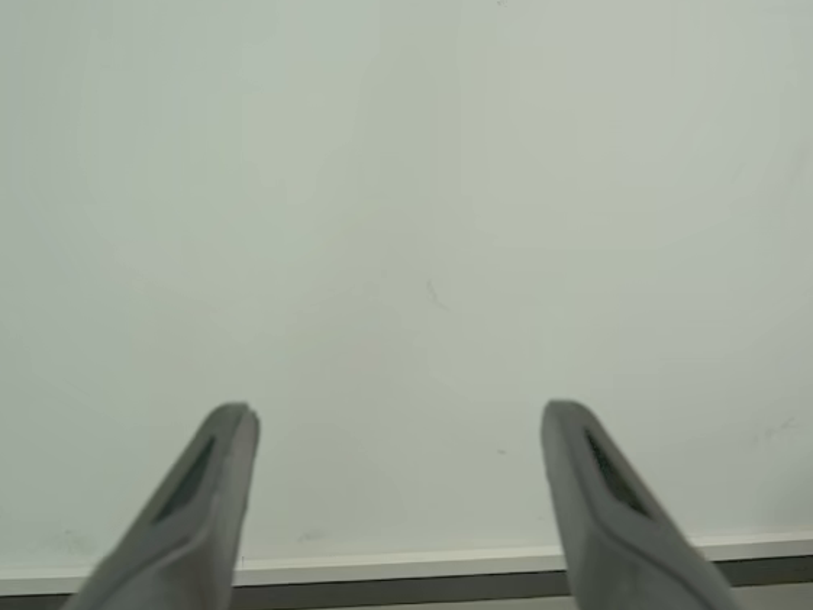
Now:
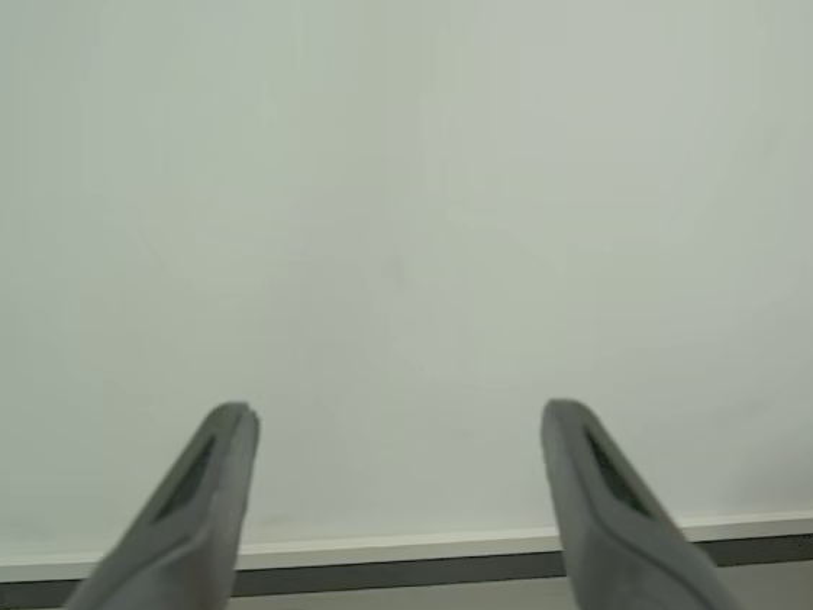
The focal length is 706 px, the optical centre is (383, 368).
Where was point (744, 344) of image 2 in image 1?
[775, 362]
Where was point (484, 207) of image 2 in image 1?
[516, 230]
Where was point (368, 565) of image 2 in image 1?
[401, 581]
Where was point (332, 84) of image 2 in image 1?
[369, 114]
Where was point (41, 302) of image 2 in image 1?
[89, 323]
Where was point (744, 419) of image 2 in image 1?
[776, 437]
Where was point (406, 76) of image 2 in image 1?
[440, 104]
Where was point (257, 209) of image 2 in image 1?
[295, 233]
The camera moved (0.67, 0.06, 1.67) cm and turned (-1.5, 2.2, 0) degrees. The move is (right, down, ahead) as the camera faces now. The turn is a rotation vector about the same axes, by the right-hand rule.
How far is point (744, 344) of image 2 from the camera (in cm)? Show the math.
In image 1: (775, 362)
Lens distortion: small
Without the rotation = (775, 362) rotated by (1.5, -2.2, 0) degrees = (740, 344)
Disparity in x = 740 - 744 = -4 px, too small to triangulate
Depth by eye ≈ 70.1 cm
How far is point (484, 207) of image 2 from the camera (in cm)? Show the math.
In image 1: (516, 230)
Lens distortion: small
Without the rotation = (516, 230) rotated by (1.5, -2.2, 0) degrees = (489, 212)
Disparity in x = 489 - 484 = 5 px, too small to triangulate
Depth by eye ≈ 61.4 cm
